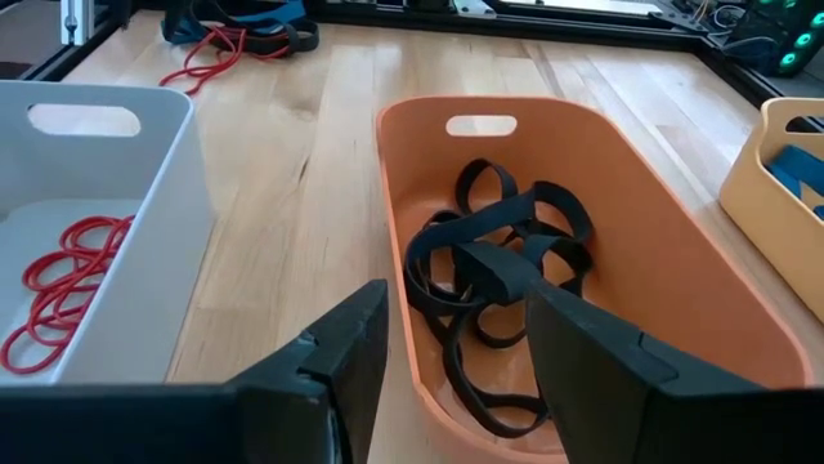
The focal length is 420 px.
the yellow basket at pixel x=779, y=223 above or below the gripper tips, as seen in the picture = Above
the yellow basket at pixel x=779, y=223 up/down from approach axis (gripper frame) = Down 3.7 centimeters
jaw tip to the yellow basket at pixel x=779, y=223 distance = 29.1 centimeters
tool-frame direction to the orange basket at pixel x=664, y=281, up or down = Down
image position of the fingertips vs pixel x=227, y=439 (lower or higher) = Higher
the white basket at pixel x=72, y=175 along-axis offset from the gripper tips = 15.8 centimeters
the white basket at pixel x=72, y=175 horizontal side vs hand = Left
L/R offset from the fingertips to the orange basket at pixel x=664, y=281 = Right 11.8 centimeters
